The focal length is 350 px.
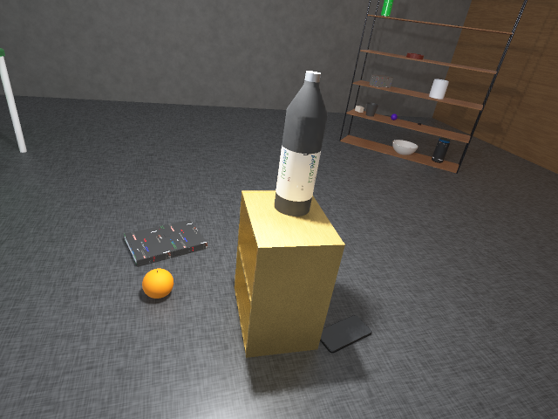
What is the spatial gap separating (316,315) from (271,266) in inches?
7.98

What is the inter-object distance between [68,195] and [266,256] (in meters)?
1.090

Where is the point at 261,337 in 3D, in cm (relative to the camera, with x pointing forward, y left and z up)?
(82.2, 4.0, -30.3)

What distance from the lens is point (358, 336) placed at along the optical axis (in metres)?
0.937

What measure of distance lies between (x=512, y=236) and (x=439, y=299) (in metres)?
0.696

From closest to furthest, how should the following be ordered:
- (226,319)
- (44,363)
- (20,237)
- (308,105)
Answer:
(308,105) < (44,363) < (226,319) < (20,237)

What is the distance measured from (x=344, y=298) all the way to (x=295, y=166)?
51.6 cm

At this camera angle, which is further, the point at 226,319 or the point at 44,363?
the point at 226,319

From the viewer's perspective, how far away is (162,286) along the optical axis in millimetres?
942

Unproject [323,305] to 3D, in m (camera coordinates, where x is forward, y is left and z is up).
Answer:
(0.815, -0.103, -0.226)

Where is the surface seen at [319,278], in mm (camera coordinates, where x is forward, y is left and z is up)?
(767, -90, -153)

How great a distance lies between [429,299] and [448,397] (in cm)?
34.2

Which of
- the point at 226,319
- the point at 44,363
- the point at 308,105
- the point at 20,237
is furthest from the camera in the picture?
the point at 20,237

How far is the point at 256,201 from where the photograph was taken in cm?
85.3

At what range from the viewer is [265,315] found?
787 millimetres

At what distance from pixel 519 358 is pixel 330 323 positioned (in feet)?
1.704

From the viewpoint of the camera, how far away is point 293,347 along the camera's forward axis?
2.850 ft

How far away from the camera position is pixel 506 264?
1.352 meters

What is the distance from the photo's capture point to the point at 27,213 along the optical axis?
4.120 ft

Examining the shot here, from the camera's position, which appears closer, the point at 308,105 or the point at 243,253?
the point at 308,105

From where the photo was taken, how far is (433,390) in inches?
32.74

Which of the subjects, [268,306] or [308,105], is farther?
[268,306]

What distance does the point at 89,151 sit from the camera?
1795 mm
